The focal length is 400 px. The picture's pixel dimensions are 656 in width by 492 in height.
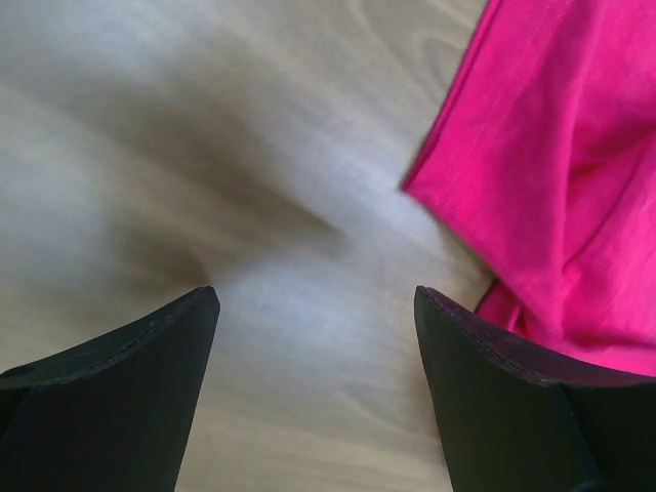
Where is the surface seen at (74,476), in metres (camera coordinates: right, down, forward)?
(-0.046, 0.040, 0.071)

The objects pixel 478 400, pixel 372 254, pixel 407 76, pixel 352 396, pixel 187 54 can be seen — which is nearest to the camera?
pixel 478 400

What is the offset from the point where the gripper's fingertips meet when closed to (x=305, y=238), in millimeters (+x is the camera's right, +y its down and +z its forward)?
(-4, -22, 17)

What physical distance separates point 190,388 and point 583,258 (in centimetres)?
19.7

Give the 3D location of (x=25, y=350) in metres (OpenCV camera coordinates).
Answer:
(-0.112, 0.036, 0.146)

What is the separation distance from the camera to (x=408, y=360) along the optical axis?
21.0 cm

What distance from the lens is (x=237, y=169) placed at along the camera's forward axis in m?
0.148

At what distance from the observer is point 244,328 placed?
0.565 ft

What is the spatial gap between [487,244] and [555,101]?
0.228ft

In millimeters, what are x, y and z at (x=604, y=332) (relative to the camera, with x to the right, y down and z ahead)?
(148, 44, 215)

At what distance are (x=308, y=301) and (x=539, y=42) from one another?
0.149m

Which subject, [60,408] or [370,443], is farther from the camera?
[370,443]

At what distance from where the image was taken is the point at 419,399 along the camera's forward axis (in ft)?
0.734

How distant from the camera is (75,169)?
0.131m

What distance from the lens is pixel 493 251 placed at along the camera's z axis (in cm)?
19.6

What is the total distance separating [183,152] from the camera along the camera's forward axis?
0.459 ft

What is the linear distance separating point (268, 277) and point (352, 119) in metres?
0.072

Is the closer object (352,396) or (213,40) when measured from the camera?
(213,40)

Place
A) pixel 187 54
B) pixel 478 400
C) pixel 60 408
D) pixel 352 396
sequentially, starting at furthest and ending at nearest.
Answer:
1. pixel 352 396
2. pixel 187 54
3. pixel 478 400
4. pixel 60 408

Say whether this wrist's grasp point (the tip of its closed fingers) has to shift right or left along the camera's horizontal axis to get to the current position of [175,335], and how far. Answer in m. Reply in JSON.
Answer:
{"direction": "left", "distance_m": 0.037}

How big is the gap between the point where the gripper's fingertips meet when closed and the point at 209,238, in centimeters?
4.6

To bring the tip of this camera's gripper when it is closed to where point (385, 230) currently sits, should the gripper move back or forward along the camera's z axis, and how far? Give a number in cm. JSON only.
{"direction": "forward", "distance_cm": 2.8}

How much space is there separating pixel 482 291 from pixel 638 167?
9.6cm

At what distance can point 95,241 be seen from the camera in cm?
14.1

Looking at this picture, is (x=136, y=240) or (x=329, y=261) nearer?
(x=136, y=240)

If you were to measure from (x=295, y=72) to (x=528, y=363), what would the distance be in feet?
0.391

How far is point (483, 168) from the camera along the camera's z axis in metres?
0.182
